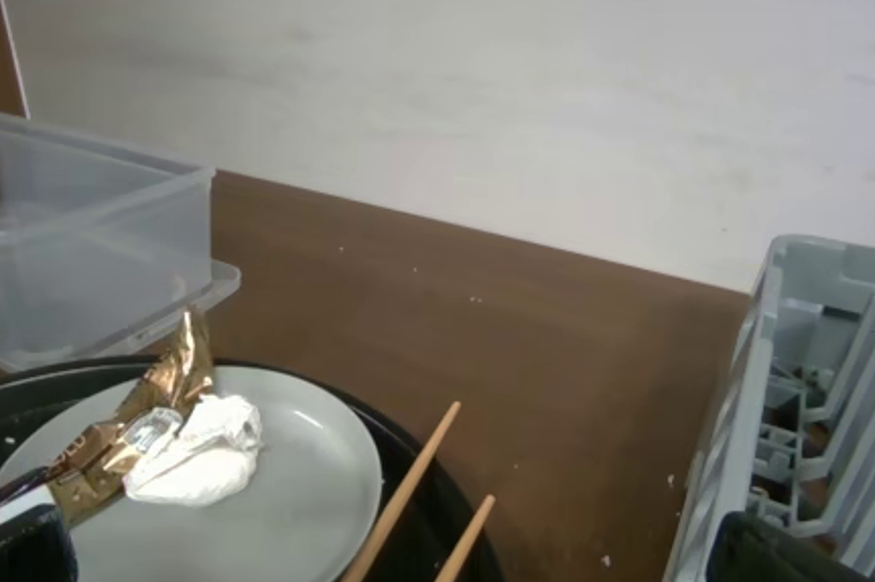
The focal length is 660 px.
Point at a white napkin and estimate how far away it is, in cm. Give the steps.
Position in the image: (195, 467)
Endpoints: (156, 502), (257, 411)
Size in the image = √((257 - 156)² + (502 - 411)²) = 136 px
Real size ≈ 6.3 cm
Depth = focal length · real size / size in the image = 660 · 6.3 / 136 = 30.6 cm
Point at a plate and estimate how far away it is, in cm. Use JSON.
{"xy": [199, 576], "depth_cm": 29.2}
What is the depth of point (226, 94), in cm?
79.2
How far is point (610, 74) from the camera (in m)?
0.562
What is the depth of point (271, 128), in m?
0.777
